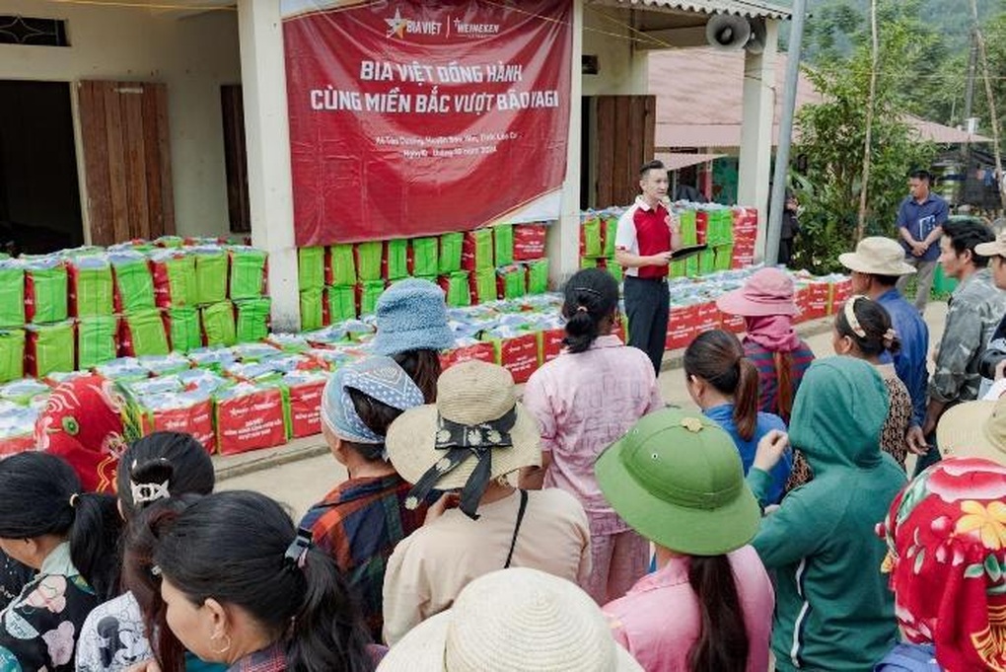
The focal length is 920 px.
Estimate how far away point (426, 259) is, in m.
7.84
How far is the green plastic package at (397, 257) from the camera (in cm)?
766.4
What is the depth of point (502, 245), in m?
8.41
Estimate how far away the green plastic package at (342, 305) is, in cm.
736.7
